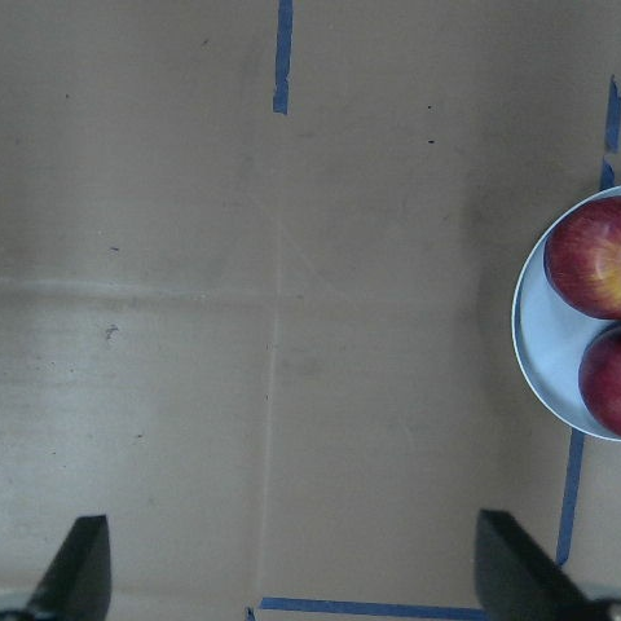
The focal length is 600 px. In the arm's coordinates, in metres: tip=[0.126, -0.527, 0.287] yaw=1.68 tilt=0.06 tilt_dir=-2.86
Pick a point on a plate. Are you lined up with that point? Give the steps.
Plate: pixel (554, 335)
Going straight down, the gripper lands at: (268, 371)
Offset right in the image ~ 0.206 m
Offset up in the image ~ 0.023 m
Image right, in the arm's axes = (cos(yaw), sin(yaw)) = (cos(1.68), sin(1.68)) = (-0.109, 0.994)
Image up, in the arm's axes = (-sin(yaw), cos(yaw)) = (-0.994, -0.109)
Move = offset right * image right + offset up * image up = 0.206 * (-0.109, 0.994) + 0.023 * (-0.994, -0.109) = (-0.045, 0.202) m
Goal = tip + move = (0.126, -0.527) + (-0.045, 0.202) = (0.081, -0.325) m
Distance to move = sqrt((-0.045)**2 + 0.202**2) = 0.207 m
Lined up (within 0.02 m)? 0.207 >= 0.02, so no
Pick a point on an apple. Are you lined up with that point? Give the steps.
Apple: pixel (599, 251)
Going straight down, the gripper lands at: (268, 371)
Offset right in the image ~ 0.202 m
Offset up in the image ~ 0.079 m
Image right, in the arm's axes = (cos(yaw), sin(yaw)) = (cos(1.68), sin(1.68)) = (-0.109, 0.994)
Image up, in the arm's axes = (-sin(yaw), cos(yaw)) = (-0.994, -0.109)
Move = offset right * image right + offset up * image up = 0.202 * (-0.109, 0.994) + 0.079 * (-0.994, -0.109) = (-0.101, 0.192) m
Goal = tip + move = (0.126, -0.527) + (-0.101, 0.192) = (0.025, -0.335) m
Distance to move = sqrt((-0.101)**2 + 0.192**2) = 0.217 m
Lined up (within 0.02 m)? 0.217 >= 0.02, so no
